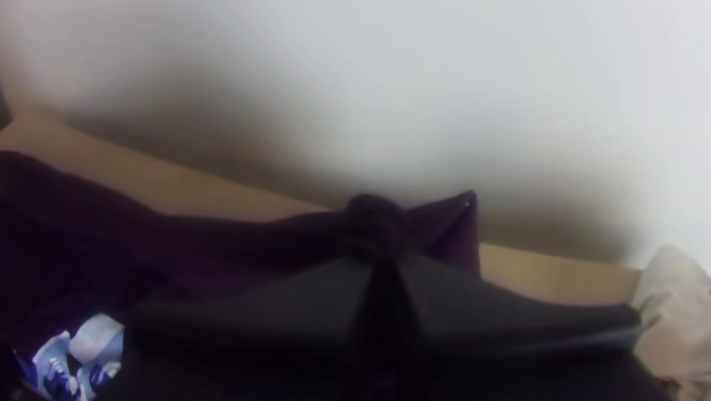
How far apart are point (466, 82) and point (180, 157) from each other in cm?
48.4

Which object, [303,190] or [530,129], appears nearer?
[530,129]

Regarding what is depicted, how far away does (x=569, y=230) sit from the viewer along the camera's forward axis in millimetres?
417

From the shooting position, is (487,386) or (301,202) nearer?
(487,386)

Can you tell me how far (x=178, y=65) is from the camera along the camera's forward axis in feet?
1.456

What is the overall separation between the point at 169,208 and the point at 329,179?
224mm

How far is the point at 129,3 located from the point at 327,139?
375 millimetres

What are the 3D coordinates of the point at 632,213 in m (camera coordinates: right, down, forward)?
(0.354, 0.027, 0.364)

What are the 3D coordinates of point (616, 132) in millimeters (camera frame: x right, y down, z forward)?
(281, -67, 309)

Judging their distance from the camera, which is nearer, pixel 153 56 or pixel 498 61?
pixel 498 61

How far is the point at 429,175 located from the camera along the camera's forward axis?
431mm

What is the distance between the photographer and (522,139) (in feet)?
1.174

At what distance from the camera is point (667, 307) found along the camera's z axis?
17.0cm

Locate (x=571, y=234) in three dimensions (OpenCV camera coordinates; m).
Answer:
(0.286, 0.052, 0.419)

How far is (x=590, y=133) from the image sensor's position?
1.058 feet

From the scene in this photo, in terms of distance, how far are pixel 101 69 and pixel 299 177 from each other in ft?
1.435

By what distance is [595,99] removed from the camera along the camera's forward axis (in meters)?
0.297

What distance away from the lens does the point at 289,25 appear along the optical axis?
0.357 metres

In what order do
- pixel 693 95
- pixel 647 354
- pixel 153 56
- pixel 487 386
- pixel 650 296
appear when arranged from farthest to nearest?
1. pixel 153 56
2. pixel 693 95
3. pixel 650 296
4. pixel 647 354
5. pixel 487 386

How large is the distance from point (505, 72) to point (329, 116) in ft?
0.685

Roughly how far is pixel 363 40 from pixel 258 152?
0.235 m

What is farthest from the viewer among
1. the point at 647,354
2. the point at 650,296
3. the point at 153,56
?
the point at 153,56

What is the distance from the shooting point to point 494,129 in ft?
1.187
